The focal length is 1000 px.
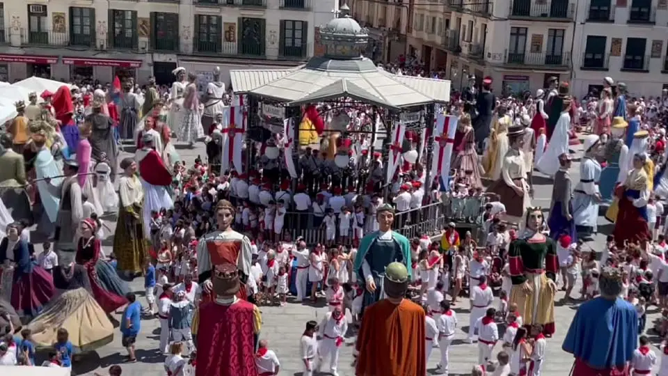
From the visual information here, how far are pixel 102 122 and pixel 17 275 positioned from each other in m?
8.11

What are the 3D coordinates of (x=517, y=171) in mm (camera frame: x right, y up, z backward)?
(3682, 328, -20047)

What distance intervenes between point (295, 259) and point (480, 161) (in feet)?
29.8

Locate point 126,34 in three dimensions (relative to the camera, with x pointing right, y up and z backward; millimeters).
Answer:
(-8120, 5998, -39031)

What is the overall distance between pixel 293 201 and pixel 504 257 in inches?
170

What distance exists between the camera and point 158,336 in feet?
52.0

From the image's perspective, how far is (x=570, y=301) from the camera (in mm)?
18078

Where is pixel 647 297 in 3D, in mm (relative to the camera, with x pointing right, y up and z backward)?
(5387, -1883, -17156)

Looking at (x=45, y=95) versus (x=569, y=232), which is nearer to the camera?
(x=569, y=232)

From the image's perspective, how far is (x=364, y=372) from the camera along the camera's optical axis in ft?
32.6

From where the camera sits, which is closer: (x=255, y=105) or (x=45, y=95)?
(x=255, y=105)

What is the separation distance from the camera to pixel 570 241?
18.6 meters

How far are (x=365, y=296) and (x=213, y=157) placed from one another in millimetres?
12068

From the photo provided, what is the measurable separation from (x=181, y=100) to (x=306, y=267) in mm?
13015

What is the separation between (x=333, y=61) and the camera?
2042cm

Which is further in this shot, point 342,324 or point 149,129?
point 149,129

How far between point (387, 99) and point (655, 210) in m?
6.05

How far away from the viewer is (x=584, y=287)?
17.7m

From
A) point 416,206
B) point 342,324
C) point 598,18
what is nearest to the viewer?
point 342,324

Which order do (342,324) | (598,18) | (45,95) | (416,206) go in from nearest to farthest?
(342,324)
(416,206)
(45,95)
(598,18)

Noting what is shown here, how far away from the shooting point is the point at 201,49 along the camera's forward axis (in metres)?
39.5

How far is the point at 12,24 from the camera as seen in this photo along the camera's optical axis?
38.3m

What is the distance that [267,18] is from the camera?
39.3 meters
